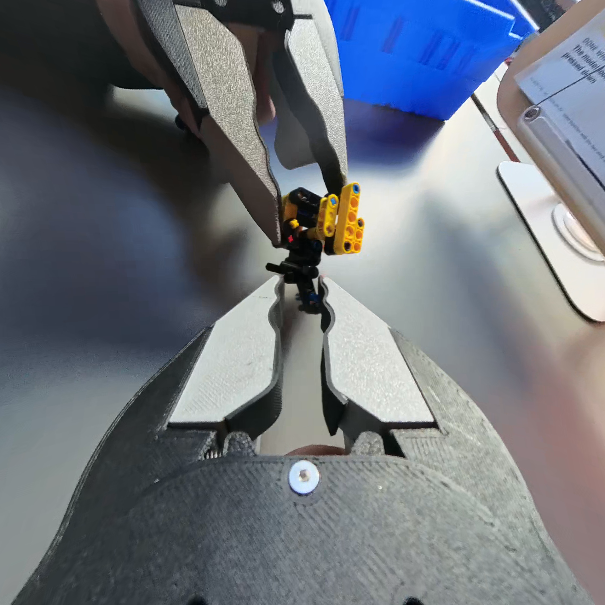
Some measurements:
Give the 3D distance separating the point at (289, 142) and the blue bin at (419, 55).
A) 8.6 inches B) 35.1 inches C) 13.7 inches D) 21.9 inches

A) 8.6 inches

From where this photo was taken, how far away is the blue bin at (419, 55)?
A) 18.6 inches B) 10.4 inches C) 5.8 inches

B) 10.4 inches

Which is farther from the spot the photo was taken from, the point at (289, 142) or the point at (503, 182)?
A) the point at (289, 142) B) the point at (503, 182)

B) the point at (503, 182)

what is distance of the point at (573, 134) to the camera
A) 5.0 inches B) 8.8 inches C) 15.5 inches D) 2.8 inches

B) 8.8 inches

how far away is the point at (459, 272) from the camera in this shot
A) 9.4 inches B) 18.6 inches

A) 9.4 inches

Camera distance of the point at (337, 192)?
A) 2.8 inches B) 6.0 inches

B) 6.0 inches

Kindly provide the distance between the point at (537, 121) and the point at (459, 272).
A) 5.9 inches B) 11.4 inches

A) 5.9 inches

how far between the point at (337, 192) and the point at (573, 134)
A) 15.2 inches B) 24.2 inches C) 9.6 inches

C) 9.6 inches

